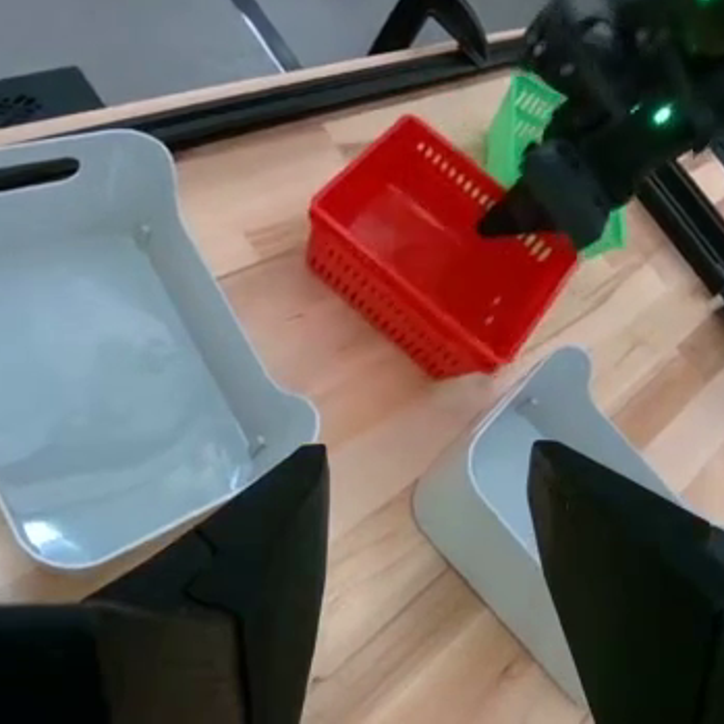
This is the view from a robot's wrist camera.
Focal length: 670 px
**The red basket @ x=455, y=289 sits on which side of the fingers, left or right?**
right

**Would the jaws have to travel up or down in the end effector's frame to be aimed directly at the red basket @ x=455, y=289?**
down

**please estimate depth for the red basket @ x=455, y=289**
about 50.2 centimetres

